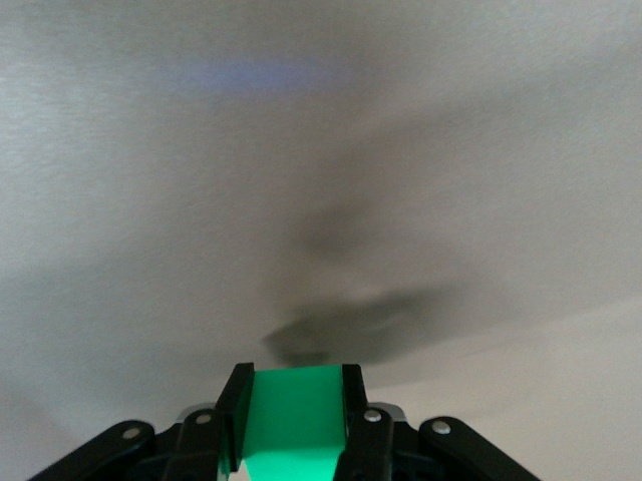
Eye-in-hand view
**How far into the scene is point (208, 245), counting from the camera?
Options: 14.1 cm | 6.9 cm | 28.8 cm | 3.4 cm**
14.1 cm

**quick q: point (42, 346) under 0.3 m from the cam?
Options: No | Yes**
Yes

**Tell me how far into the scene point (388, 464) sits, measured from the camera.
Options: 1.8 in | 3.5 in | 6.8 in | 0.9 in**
3.5 in

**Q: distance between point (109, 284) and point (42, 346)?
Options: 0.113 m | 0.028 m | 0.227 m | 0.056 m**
0.056 m

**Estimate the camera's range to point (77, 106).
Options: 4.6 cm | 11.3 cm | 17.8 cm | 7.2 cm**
11.3 cm

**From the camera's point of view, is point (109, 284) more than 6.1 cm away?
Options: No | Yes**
Yes

